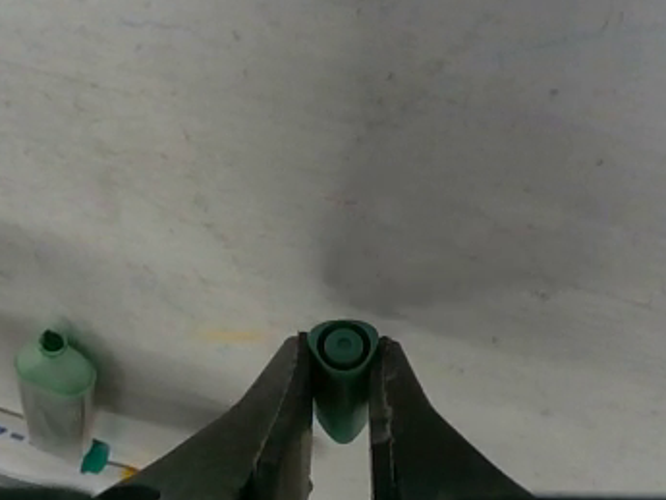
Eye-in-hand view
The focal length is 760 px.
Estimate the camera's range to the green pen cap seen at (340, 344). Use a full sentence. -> Along the camera's viewing axis, the green pen cap seen at (340, 344) is 13.7 cm out.
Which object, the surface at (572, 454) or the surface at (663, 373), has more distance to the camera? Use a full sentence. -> Of the pair the surface at (572, 454) and the surface at (663, 373), the one farther out is the surface at (572, 454).
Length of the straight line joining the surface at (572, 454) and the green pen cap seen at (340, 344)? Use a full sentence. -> The surface at (572, 454) and the green pen cap seen at (340, 344) are 8.5 cm apart.
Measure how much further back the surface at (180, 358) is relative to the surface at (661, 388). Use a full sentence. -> Seen from the camera, the surface at (180, 358) lies further off than the surface at (661, 388) by about 6.0 cm.
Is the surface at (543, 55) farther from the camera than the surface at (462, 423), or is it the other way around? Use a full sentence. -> Of the surface at (543, 55) and the surface at (462, 423), the camera is farther from the surface at (462, 423).
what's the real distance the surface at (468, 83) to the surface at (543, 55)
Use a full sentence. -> The straight-line distance between the surface at (468, 83) and the surface at (543, 55) is 1.2 cm.
